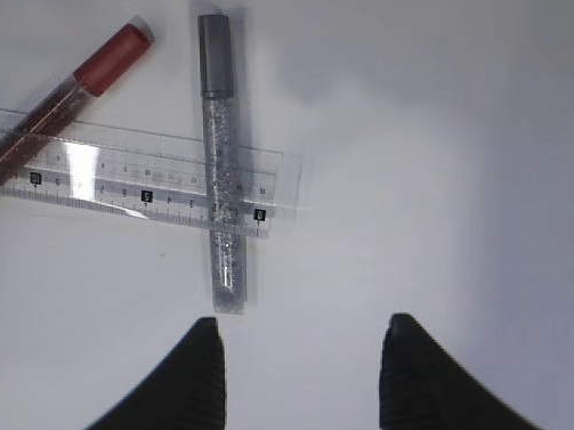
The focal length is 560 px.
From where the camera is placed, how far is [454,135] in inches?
9.10

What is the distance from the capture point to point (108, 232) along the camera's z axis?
267 millimetres

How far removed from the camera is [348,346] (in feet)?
0.859

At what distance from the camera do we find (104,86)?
241 mm

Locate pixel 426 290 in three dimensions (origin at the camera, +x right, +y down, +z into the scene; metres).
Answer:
(0.062, 0.034, 0.249)

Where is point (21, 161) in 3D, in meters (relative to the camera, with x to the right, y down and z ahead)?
(-0.116, -0.023, 0.251)

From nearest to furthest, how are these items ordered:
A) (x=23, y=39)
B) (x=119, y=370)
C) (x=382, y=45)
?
(x=382, y=45) → (x=23, y=39) → (x=119, y=370)

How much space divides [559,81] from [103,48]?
0.186 m

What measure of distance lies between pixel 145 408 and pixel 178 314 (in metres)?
0.193

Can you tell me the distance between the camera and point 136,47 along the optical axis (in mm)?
234

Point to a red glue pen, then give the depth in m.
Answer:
[51, 105], 0.244 m

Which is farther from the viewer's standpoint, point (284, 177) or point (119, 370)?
point (119, 370)

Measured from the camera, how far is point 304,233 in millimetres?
252

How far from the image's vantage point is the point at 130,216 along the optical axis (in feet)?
0.825

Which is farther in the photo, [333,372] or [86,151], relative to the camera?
[333,372]

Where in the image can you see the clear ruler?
[110, 175]

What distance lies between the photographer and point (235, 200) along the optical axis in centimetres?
24.2

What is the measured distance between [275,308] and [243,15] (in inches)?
5.15

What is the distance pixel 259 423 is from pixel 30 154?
16.6 cm
